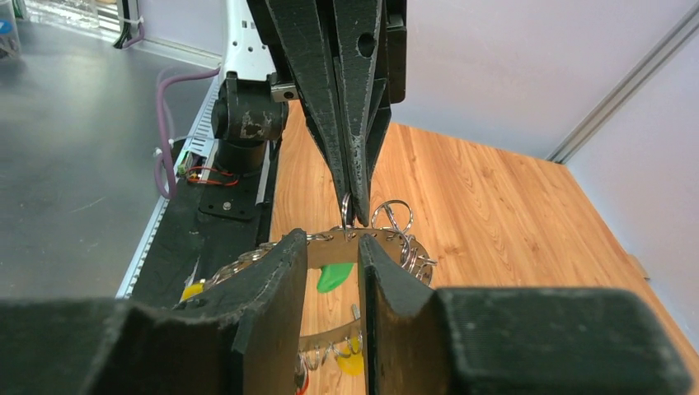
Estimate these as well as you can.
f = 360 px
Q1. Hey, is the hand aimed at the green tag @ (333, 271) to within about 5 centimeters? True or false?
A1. True.

